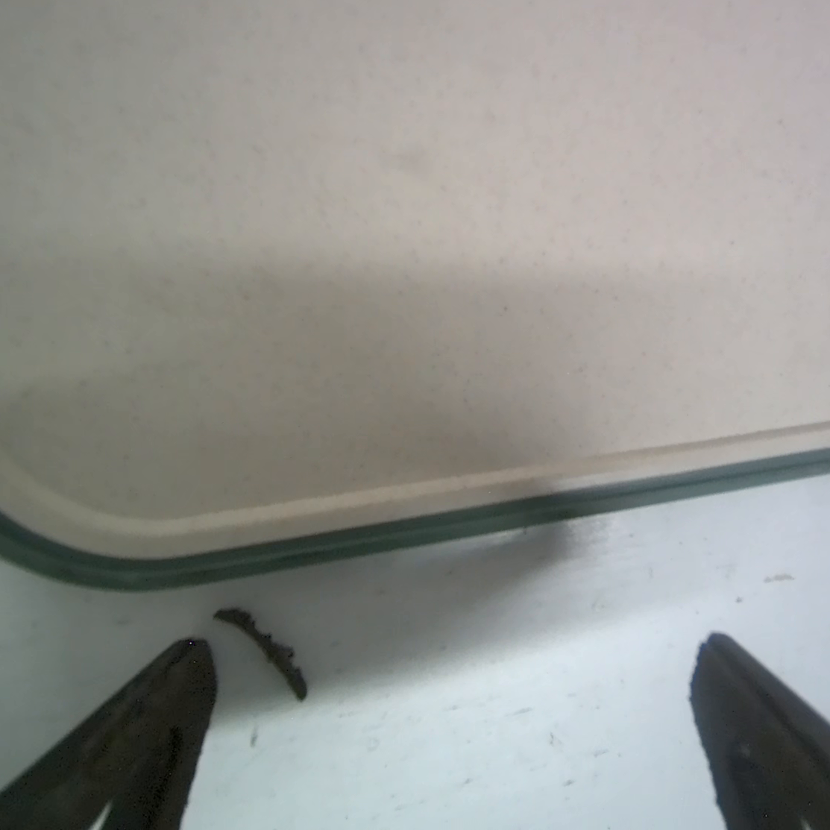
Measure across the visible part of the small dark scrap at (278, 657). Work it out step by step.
Physical span ≈ 2.2 cm
Opposite edges: (228, 608), (307, 685)
Apparent span = √((307 - 228)² + (685 - 608)²) = 110 px
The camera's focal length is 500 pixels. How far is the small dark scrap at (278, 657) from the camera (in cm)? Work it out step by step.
Depth = focal length · physical span / apparent span = 500 · 2.2 / 110 = 10.0 cm
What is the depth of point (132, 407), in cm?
8.6
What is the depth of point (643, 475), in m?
0.12
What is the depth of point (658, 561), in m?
0.12
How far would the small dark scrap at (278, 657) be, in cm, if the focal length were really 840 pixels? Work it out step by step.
Depth = focal length · physical span / apparent span = 840 · 2.2 / 110 = 16.8 cm
